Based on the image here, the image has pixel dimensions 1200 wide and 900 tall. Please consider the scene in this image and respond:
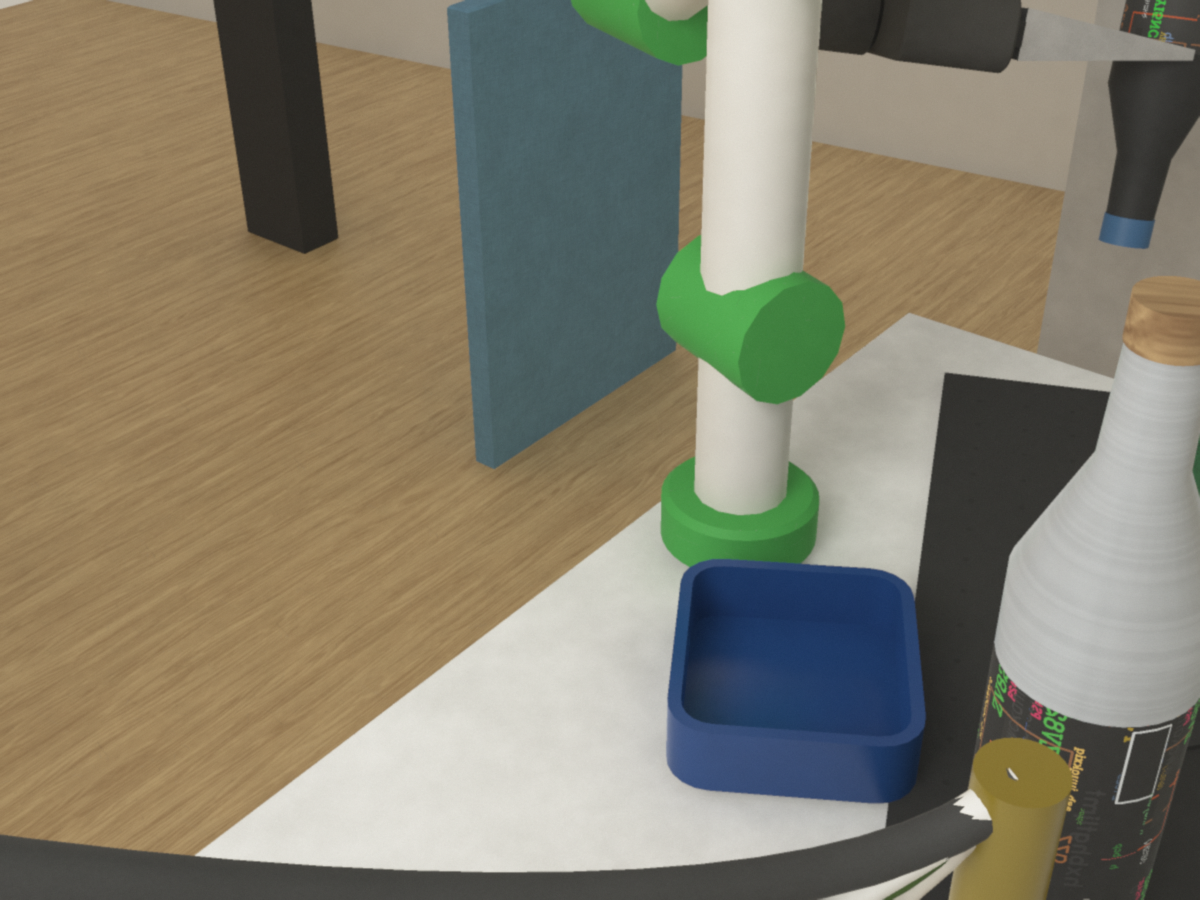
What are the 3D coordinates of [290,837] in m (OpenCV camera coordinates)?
(-0.143, 0.179, 0.687)

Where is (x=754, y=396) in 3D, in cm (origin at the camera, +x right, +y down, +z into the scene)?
(8.1, -2.8, 77.5)

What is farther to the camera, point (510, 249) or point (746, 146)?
point (510, 249)

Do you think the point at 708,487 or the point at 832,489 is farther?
the point at 832,489

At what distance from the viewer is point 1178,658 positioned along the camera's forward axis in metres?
0.511

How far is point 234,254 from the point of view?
131.24 inches

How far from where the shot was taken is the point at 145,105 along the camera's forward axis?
13.577 feet

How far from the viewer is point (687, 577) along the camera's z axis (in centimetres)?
78.3

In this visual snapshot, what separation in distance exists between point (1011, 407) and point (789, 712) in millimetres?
346

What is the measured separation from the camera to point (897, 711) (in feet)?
2.445

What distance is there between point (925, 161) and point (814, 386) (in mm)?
2877

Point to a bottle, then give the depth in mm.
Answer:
[1114, 610], 506 mm

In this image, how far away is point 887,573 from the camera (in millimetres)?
784

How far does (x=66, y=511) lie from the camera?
2.504m

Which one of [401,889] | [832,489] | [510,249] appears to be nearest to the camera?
[401,889]

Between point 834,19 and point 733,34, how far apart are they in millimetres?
166

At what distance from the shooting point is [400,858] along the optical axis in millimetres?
676

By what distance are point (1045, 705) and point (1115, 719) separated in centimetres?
2.4
